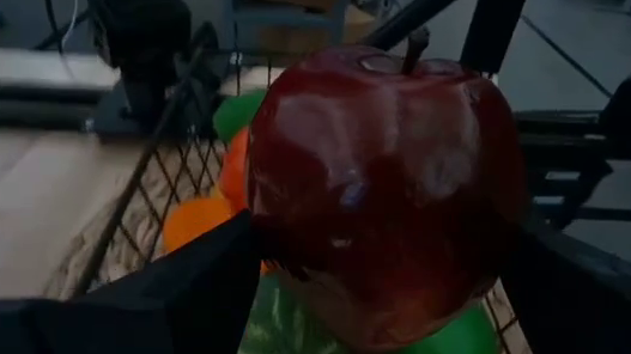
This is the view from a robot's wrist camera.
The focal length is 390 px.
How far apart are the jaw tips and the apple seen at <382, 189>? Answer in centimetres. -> 3.6 centimetres
